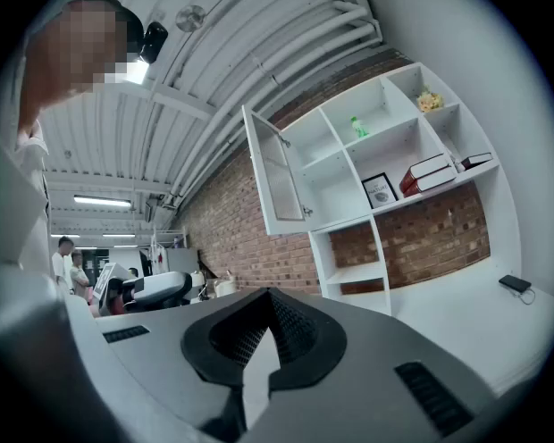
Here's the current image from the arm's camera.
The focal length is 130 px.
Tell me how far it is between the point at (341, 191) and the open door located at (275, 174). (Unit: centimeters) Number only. 46.0
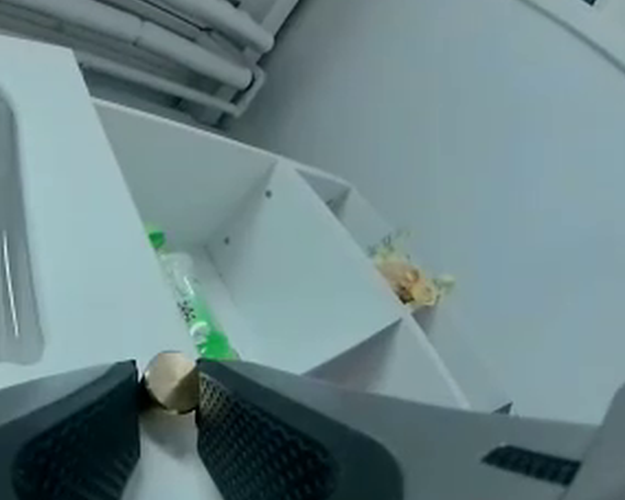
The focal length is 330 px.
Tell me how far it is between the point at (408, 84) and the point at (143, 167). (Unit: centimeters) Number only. 96.7
